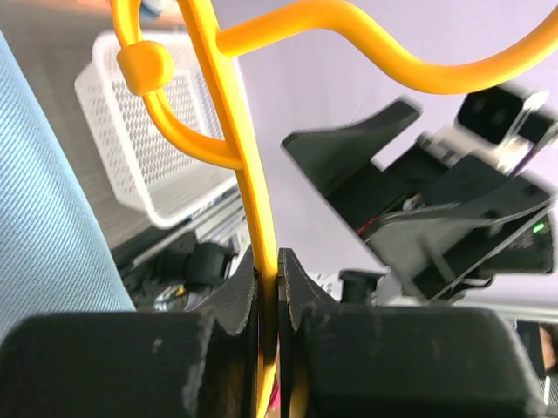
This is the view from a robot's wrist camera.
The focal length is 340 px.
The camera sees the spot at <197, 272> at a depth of 54.3 cm.
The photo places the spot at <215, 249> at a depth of 55.7 cm.
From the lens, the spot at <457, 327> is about 3.4 cm away.
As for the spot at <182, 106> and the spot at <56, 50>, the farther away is the spot at <182, 106>.
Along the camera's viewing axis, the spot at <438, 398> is 2.9 cm out.
